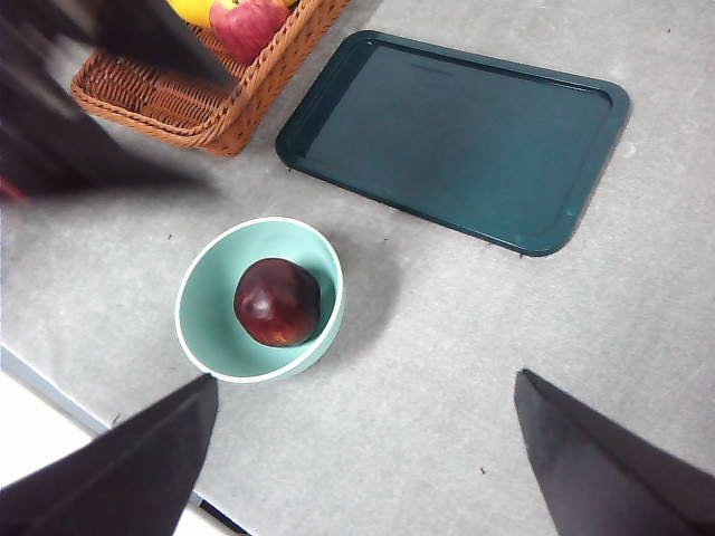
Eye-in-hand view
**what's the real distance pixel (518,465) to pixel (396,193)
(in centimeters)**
21.9 cm

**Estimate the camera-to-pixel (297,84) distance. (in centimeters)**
49.4 cm

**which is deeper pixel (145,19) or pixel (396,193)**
pixel (396,193)

